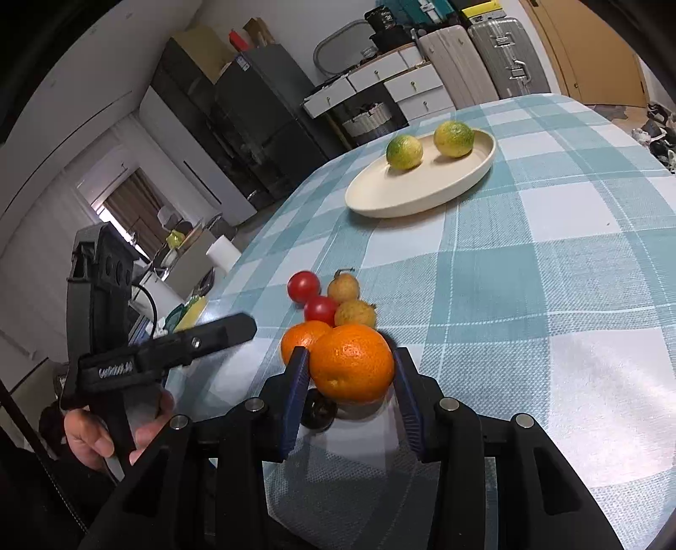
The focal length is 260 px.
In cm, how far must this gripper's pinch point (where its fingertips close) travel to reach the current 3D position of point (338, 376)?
2.5

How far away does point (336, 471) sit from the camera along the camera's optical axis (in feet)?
0.408

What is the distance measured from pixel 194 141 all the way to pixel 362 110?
6.996 feet

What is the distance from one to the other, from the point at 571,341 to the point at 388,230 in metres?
0.199

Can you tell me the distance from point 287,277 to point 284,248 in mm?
84

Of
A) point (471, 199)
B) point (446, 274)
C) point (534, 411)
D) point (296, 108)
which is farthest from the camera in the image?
point (296, 108)

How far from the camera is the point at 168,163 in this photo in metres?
2.576

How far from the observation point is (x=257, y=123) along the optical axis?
1.876 metres

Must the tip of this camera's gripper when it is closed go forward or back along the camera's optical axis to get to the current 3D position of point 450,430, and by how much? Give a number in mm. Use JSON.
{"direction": "back", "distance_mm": 65}

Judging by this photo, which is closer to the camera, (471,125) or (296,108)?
(471,125)

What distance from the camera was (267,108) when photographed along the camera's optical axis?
5.571 feet

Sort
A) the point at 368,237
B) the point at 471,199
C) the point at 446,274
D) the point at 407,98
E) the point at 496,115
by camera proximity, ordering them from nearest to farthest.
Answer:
1. the point at 446,274
2. the point at 471,199
3. the point at 368,237
4. the point at 496,115
5. the point at 407,98

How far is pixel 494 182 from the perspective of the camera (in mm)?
218

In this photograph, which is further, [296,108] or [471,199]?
[296,108]

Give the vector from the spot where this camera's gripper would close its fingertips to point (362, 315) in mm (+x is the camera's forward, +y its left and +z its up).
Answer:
(43, -7, 21)

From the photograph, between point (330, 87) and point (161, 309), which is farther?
point (330, 87)

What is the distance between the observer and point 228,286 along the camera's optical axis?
0.418 metres

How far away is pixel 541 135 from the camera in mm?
227

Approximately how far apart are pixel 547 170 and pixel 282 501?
361 mm

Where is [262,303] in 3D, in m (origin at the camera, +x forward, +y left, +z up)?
(0.301, 0.106, -0.013)

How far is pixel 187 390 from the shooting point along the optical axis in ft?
0.896

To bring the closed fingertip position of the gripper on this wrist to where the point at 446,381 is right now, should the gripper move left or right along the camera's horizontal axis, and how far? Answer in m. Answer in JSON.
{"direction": "right", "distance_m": 0.052}

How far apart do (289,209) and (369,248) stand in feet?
1.085

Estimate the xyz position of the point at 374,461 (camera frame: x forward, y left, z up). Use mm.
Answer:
(119, -13, -91)

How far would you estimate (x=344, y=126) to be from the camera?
1.737 meters

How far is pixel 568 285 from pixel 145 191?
4708 millimetres

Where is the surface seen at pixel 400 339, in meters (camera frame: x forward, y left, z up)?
(0.166, -0.033, -0.030)
